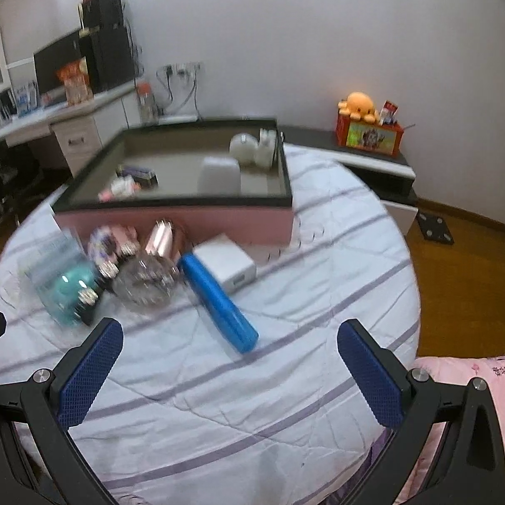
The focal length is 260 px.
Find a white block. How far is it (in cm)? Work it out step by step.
Pixel: (226, 263)
Edge pixels: (210, 241), (245, 283)
Span in pixels = √((245 − 210)² + (283 − 241)²) = 55 px
True span ≈ 5.3 cm
Distance from the camera = focal length × true span ÷ span in pixels = 260 × 5.3 ÷ 55 = 25.1 cm
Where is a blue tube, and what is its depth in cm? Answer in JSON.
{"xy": [218, 301], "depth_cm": 20.0}
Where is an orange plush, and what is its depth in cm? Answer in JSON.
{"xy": [356, 107], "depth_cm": 95.4}
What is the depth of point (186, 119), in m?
1.354
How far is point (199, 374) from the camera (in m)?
0.177
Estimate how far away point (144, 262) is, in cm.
21.8
